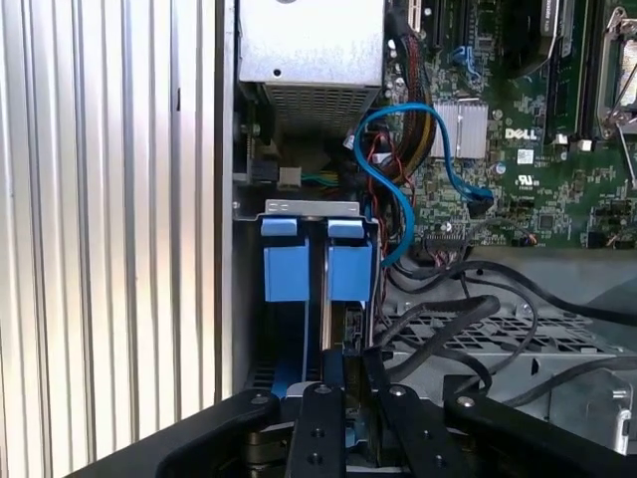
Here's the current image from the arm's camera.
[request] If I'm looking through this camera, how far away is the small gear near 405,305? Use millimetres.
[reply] not found
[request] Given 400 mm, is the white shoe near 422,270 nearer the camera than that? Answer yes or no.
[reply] white shoe not found
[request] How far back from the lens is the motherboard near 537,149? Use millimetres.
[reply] 323 mm
